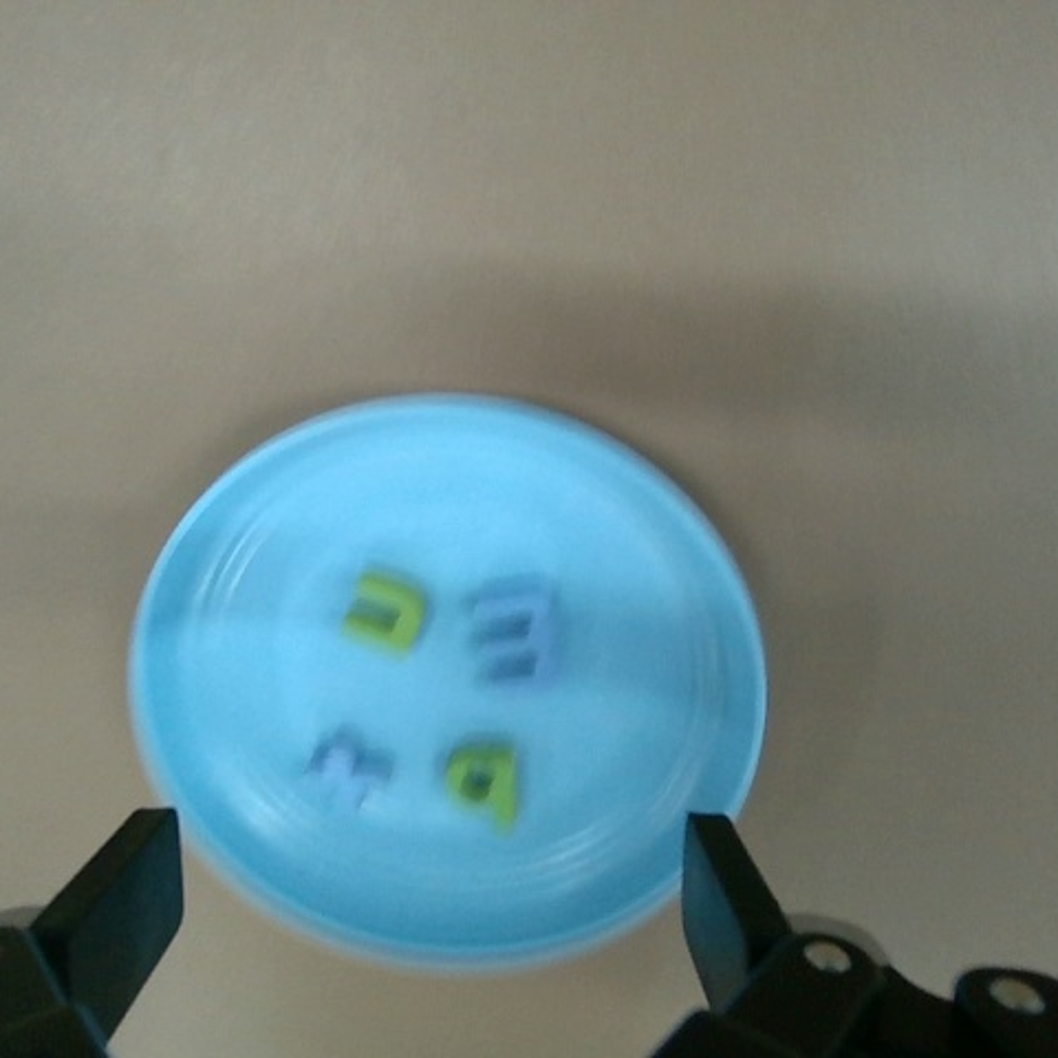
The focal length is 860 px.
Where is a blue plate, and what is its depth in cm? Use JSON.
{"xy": [446, 655], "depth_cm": 28.7}
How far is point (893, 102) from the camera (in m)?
0.23
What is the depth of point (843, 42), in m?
0.23
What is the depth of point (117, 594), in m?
0.29
